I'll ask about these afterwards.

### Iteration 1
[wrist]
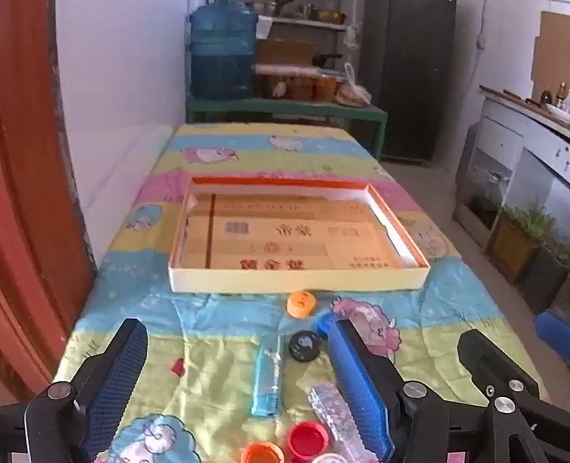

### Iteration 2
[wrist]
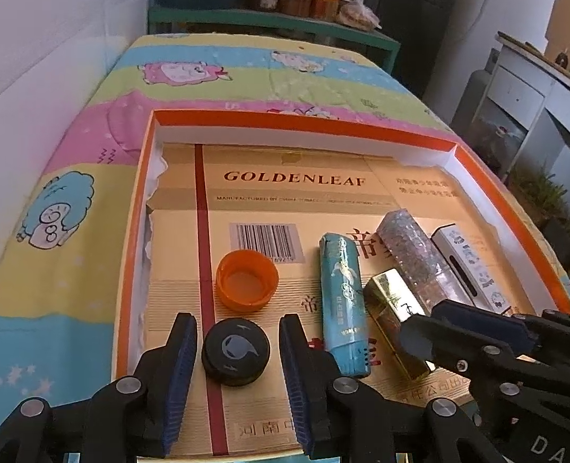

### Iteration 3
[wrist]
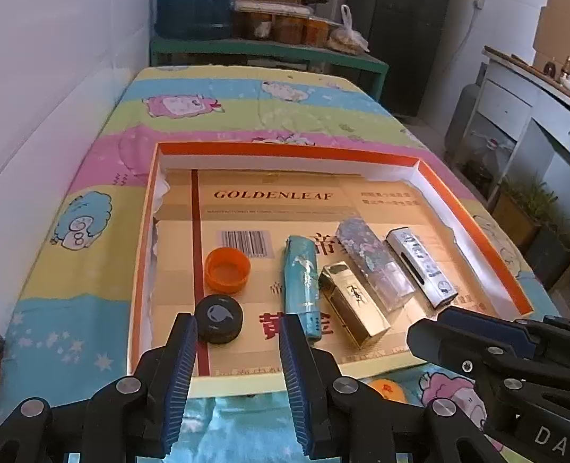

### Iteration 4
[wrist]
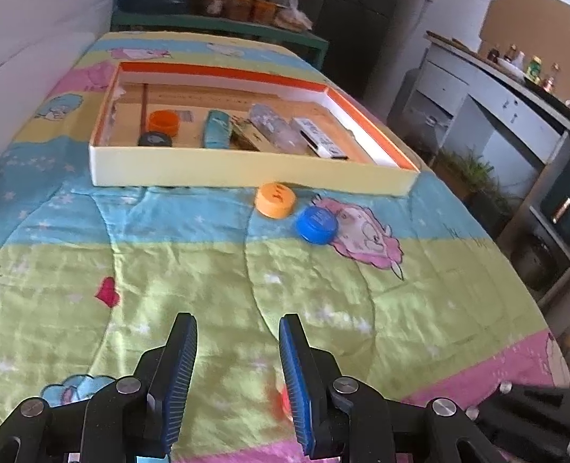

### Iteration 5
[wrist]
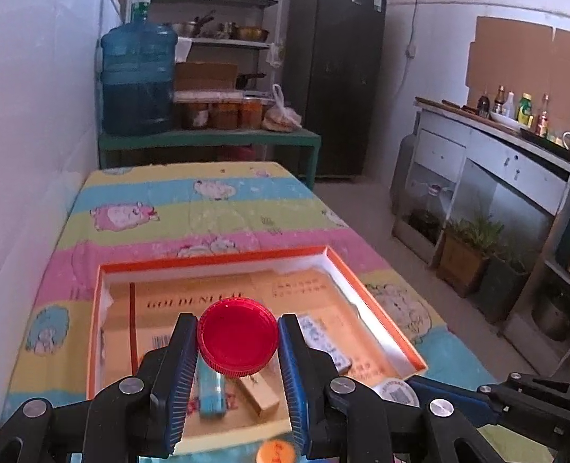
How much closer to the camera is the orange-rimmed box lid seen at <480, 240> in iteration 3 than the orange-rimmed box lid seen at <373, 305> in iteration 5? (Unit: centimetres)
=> 7.9 cm
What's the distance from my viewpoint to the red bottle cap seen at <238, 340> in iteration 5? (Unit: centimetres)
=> about 11.4 cm
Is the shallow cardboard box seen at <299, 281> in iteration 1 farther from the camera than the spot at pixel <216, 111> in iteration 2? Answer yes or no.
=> yes
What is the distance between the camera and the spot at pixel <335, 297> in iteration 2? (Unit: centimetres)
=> about 16.0 cm
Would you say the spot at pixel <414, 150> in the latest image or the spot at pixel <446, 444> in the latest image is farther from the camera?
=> the spot at pixel <414, 150> in the latest image
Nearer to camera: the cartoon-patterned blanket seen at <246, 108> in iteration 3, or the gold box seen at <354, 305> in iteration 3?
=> the gold box
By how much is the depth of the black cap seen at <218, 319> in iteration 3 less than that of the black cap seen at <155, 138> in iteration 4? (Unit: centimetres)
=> 6.7 cm
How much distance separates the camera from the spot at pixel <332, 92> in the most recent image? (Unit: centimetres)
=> about 210.6 cm
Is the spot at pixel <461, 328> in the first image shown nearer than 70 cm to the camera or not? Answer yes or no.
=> yes
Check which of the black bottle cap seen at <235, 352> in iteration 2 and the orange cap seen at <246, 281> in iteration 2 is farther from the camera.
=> the orange cap
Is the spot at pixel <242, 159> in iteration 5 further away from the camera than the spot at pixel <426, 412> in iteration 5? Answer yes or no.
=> yes
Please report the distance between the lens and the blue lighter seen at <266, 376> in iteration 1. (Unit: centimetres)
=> about 25.4 cm
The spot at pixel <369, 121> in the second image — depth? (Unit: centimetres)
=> about 36.9 cm
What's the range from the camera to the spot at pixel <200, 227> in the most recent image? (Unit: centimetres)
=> about 51.6 cm
